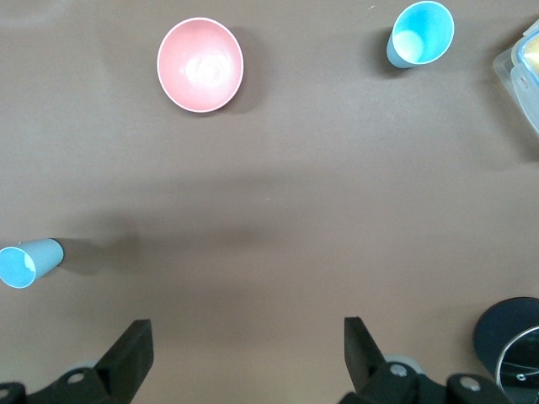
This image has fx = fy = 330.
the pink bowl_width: 13.1 cm
